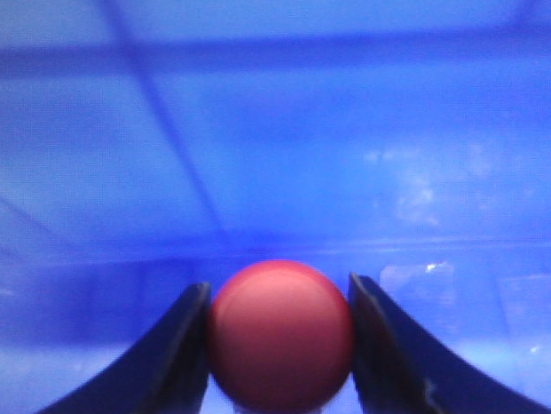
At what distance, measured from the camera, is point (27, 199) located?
148mm

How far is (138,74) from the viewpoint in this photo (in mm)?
90

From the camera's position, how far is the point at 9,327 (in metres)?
0.187

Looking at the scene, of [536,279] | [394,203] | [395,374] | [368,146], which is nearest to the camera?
[395,374]

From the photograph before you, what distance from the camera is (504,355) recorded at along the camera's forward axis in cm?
17.9

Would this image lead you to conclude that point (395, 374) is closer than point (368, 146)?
Yes

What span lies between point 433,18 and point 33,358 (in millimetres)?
191

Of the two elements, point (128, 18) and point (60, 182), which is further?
point (60, 182)

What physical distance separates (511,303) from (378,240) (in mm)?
58

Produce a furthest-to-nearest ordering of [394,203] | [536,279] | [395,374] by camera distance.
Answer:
[536,279], [394,203], [395,374]

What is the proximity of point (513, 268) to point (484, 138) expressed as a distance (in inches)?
3.62

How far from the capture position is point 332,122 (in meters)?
0.110

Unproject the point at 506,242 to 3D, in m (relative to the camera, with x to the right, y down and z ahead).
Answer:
(0.099, 0.015, 0.191)

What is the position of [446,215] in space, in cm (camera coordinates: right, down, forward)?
(6.7, 0.3, 17.1)

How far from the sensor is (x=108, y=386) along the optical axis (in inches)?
2.80

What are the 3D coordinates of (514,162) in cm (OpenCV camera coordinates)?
(7.2, -1.4, 13.3)

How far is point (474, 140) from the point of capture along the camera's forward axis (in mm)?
121

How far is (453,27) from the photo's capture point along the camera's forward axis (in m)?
0.082

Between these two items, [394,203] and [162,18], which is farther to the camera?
[394,203]

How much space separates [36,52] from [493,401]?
98 millimetres

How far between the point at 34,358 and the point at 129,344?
40 millimetres

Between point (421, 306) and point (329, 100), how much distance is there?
0.119m

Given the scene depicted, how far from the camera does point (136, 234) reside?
0.606ft
